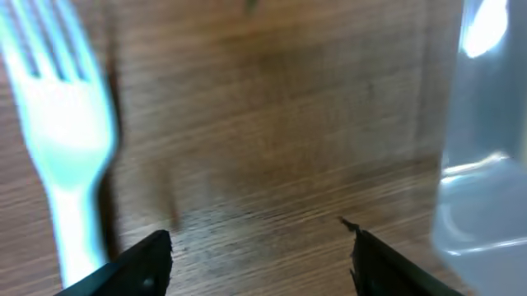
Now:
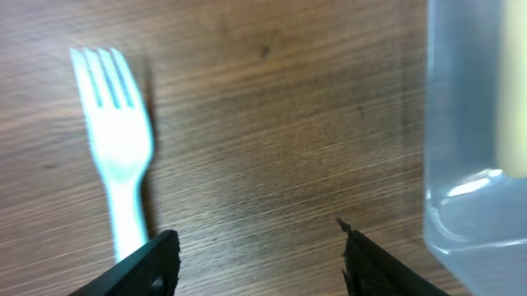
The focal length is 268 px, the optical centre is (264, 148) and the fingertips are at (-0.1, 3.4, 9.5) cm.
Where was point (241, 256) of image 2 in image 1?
[219, 267]
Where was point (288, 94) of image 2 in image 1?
[281, 64]
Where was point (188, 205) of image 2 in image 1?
[148, 209]
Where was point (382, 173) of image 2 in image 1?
[389, 166]
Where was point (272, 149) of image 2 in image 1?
[259, 137]
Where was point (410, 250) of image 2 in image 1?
[413, 251]
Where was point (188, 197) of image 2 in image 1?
[152, 199]
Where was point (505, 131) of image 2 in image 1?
out of view
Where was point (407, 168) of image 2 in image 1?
[418, 160]
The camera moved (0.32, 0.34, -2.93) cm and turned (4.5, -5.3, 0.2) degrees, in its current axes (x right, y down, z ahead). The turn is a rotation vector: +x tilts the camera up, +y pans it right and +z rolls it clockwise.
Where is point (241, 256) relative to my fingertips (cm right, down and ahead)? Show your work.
Match in image 1: (219, 267)
Lens distortion: small
With the camera's turn undone = (219, 267) rotated by (-4.5, 5.3, -0.2) degrees = (243, 292)
Shift in y = 292 - 256 = 36 px
Pixels from centre = 292 - 148 = 144 px
Depth = (focal length * move down - pixels from centre * move ahead) / shift = (268 * 0.34 - 144 * (-2.93)) / 36 = (91.12 - (-421.92)) / 36 = 513.04 / 36 = 14.3 cm
Right of the camera = (x - centre x) * depth / focal length = (241 - 264) * 14.3 / 268 = -1.2 cm
Down from the camera = (y - centre y) * depth / focal length = (256 - 148) * 14.3 / 268 = 5.8 cm
Offset = (right, down, depth) - fingertips = (-1.2, 5.8, 14.3) - (-0.1, 3.4, 9.5) = (-1.1, 2.4, 4.8) cm
Between the fingers? no
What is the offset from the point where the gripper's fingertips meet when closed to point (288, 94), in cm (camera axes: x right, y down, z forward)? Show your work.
Match in image 1: (281, 64)
Lens distortion: small
With the camera's turn undone = (281, 64) rotated by (-4.5, 5.3, -0.2) degrees = (305, 86)
Shift in x = 305 - 288 = 17 px
Pixels from centre = 305 - 264 = 41 px
Depth = (focal length * move right - pixels from centre * move ahead) / shift = (268 * 0.32 - 41 * (-2.93)) / 17 = (85.76 - (-120.13)) / 17 = 205.89 / 17 = 12.1 cm
Right of the camera = (x - centre x) * depth / focal length = (288 - 264) * 12.1 / 268 = 1.1 cm
Down from the camera = (y - centre y) * depth / focal length = (94 - 148) * 12.1 / 268 = -2.4 cm
Offset = (right, down, depth) - fingertips = (1.1, -2.4, 12.1) - (-0.1, 3.4, 9.5) = (1.2, -5.8, 2.6) cm
Between the fingers? no
